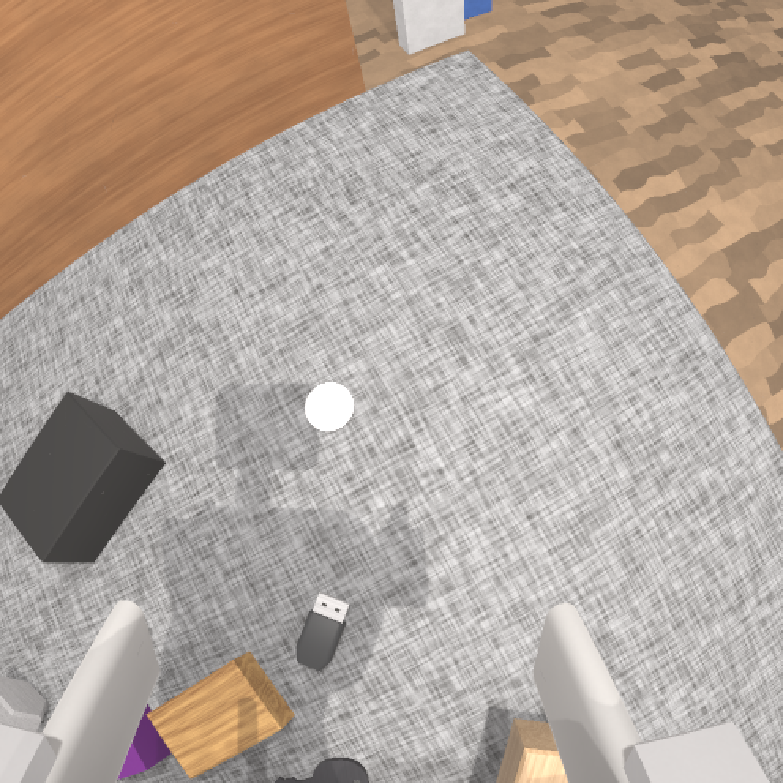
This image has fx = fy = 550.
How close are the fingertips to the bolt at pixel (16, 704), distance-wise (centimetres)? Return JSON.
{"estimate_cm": 24.2}

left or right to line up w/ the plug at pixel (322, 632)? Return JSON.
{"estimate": "left"}

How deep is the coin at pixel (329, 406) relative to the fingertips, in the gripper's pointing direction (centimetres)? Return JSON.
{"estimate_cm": 16.2}

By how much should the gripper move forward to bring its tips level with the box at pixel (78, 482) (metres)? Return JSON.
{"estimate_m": 0.120}

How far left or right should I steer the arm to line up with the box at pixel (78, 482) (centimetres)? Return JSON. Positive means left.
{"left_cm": 12.2}

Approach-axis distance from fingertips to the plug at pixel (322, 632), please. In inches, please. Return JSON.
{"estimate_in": 4.1}

